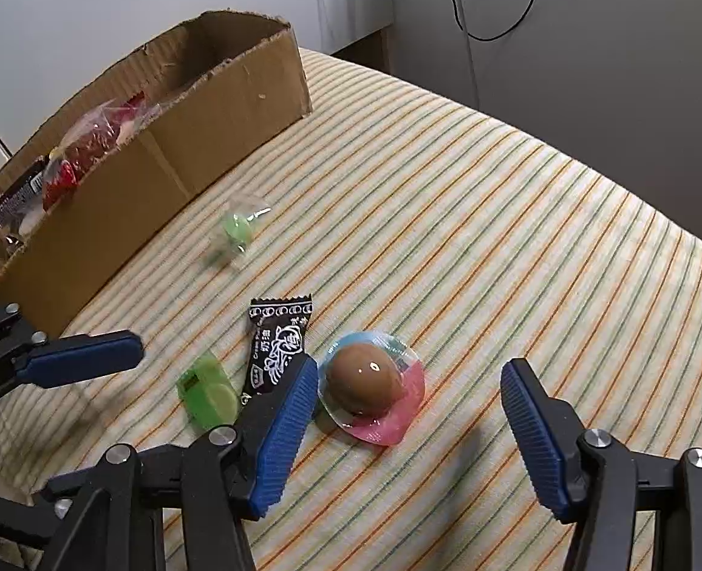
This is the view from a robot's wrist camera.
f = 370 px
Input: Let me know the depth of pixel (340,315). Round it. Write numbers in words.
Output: sixteen centimetres
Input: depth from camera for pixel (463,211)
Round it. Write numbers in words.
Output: seventeen centimetres
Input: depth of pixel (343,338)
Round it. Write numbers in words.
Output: fifteen centimetres
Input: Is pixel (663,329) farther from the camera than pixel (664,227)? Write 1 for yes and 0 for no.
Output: 0
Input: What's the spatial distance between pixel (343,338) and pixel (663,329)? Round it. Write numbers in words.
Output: fourteen centimetres
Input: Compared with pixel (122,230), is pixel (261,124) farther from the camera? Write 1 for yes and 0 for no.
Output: 1
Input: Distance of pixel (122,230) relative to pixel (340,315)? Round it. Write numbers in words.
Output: thirteen centimetres
